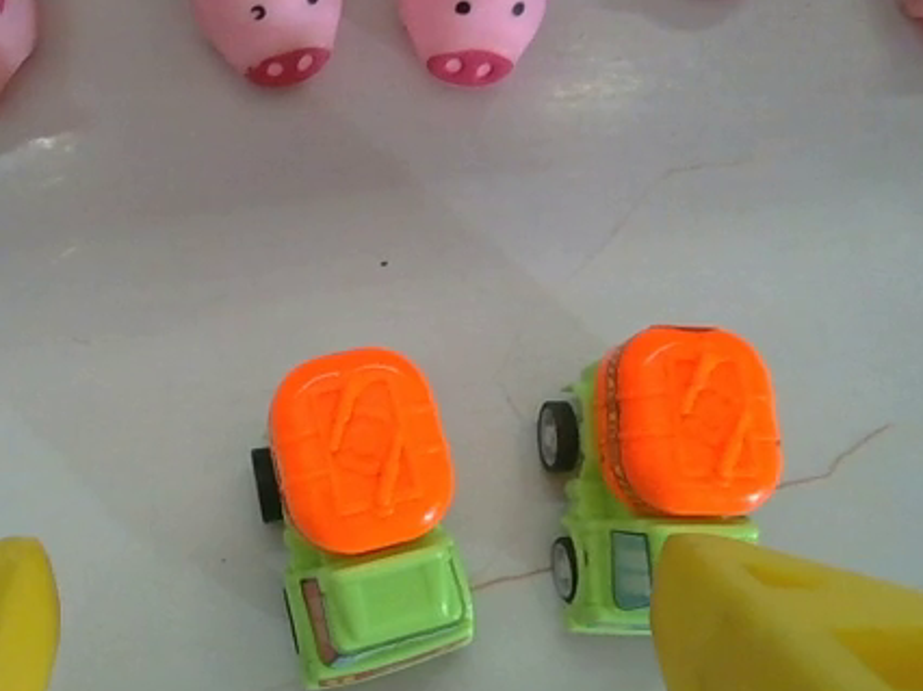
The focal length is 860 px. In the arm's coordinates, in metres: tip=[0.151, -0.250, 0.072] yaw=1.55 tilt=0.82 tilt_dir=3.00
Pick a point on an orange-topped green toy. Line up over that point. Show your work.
Orange-topped green toy: at (354, 471)
Where the gripper would land: (327, 581)
Gap right in the picture ≈ 0.004 m
Gap up in the picture ≈ 0.014 m
Picture right, in the arm's axes = (cos(yaw), sin(yaw)) = (cos(1.55), sin(1.55)) = (0.021, 1.000)
Picture up, in the arm's axes = (-sin(yaw), cos(yaw)) = (-1.000, 0.021)
Move = gap right * picture right + gap up * picture up = 0.004 * (0.021, 1.000) + 0.014 * (-1.000, 0.021) = (-0.014, 0.004) m
New position = tip + move = (0.151, -0.250) + (-0.014, 0.004) = (0.137, -0.246) m
Length of the move = sqrt((-0.014)^2 + 0.004^2) = 0.015 m
Lined up to begin with (within 0.02 m)? 0.015 < 0.02, so yes
